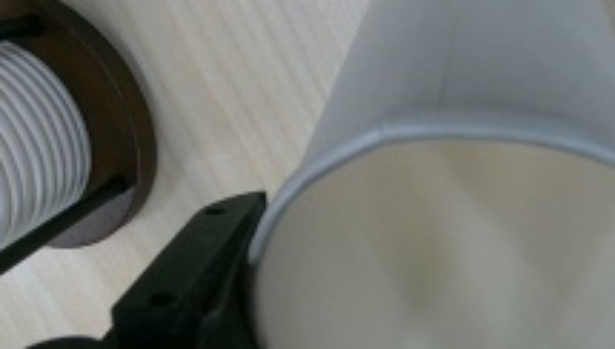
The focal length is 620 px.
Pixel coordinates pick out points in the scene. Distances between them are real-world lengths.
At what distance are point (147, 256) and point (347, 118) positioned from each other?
0.226m

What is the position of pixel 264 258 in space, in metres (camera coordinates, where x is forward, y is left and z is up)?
(0.083, 0.005, -0.011)

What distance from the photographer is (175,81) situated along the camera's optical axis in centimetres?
24.1

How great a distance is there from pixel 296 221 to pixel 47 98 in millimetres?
176

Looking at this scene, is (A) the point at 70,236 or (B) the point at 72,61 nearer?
(B) the point at 72,61

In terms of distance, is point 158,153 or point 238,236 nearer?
point 238,236

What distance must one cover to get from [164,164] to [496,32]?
19.8 cm

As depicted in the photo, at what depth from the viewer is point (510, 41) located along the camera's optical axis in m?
0.075

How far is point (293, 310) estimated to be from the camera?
9.0 cm

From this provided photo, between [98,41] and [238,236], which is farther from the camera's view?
[98,41]

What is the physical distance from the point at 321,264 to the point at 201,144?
0.158 meters

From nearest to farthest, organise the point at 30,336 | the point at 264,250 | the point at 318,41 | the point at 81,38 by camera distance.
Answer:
the point at 264,250 < the point at 318,41 < the point at 81,38 < the point at 30,336

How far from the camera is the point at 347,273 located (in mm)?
105

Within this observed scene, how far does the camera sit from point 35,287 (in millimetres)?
319

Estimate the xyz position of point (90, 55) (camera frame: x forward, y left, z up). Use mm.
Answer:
(237, 76, 42)

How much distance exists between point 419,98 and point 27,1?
21.1cm

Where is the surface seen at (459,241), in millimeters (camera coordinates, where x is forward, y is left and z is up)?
(123, -31, -14)

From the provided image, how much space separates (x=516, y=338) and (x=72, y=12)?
0.206 metres

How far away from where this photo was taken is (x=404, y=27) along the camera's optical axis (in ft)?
0.290

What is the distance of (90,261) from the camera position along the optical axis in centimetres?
29.8

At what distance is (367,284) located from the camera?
4.27 inches

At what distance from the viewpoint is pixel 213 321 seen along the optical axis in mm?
73

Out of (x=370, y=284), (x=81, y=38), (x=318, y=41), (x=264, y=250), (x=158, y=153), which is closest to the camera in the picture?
(x=264, y=250)
